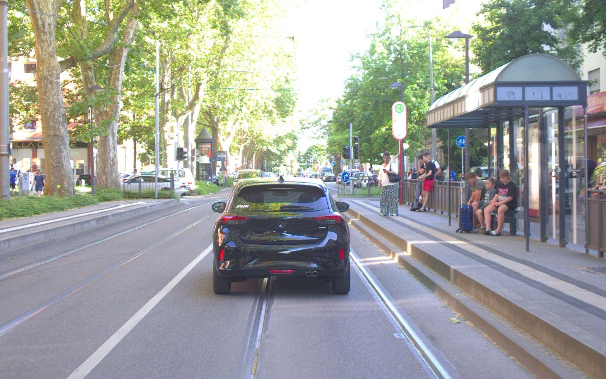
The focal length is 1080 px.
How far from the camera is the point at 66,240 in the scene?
22814 mm

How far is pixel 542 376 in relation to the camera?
787 centimetres

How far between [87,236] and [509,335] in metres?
17.1

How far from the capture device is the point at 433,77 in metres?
76.1

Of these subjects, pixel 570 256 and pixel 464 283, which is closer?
pixel 464 283

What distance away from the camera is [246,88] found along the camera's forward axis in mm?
71019

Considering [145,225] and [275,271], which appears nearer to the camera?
[275,271]

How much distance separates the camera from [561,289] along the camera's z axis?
10.9 meters

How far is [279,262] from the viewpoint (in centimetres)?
1249

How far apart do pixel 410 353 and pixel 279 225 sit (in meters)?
3.81

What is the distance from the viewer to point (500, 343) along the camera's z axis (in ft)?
30.9

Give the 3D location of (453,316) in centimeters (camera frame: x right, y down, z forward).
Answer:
(157, 134, 1116)

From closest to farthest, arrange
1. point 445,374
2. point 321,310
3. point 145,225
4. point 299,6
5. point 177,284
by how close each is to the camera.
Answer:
point 445,374, point 321,310, point 177,284, point 145,225, point 299,6

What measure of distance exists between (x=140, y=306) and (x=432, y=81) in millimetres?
65091

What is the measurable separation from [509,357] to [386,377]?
127 cm

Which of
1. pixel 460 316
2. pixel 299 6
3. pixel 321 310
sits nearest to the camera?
pixel 460 316

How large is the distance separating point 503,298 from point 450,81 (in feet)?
221

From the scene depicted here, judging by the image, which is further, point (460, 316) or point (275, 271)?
point (275, 271)

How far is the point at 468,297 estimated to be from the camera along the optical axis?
1180 centimetres

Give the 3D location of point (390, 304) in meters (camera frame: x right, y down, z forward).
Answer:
(1.04, 1.37, 12.62)

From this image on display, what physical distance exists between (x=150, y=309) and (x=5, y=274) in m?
5.28

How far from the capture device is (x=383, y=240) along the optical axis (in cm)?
2236

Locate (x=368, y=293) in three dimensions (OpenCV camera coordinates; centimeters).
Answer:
(84, 134, 1354)
